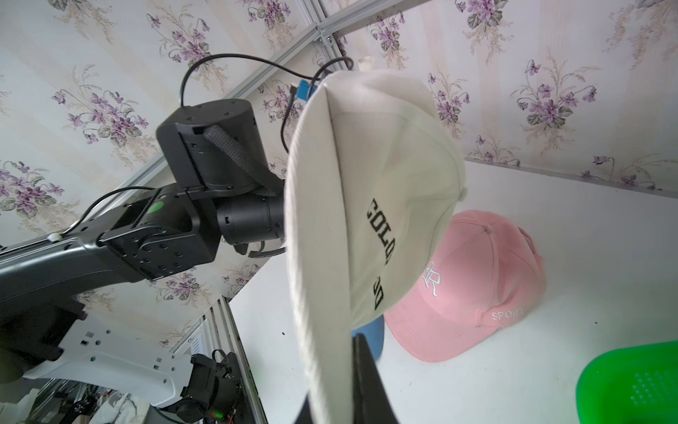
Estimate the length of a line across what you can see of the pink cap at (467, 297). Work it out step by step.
Physical size ~ 24.5 cm
Edges: (423, 360), (518, 227)
Size in pixels = sqrt((518 - 423)**2 + (360 - 227)**2) = 163 px
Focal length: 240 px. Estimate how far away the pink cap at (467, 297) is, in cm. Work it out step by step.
Depth = focal length * physical size / size in pixels = 240 * 24.5 / 163 = 36.1 cm
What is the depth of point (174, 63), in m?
0.551
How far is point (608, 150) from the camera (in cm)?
41.8
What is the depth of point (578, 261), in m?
0.376
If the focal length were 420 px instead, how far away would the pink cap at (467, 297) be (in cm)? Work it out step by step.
Depth = focal length * physical size / size in pixels = 420 * 24.5 / 163 = 63.1 cm
